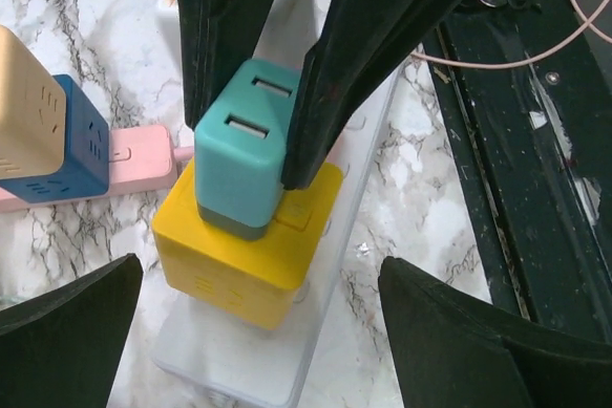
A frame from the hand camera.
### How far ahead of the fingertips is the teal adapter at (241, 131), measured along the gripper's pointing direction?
0.8 cm.

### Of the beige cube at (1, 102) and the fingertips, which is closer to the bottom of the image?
The fingertips.

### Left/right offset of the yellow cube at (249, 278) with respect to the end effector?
Left by 0.4 cm.

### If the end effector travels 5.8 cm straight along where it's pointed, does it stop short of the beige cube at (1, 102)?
Yes.

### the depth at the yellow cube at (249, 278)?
14.4 cm.

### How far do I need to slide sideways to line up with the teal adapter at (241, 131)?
Left by 0.4 cm.

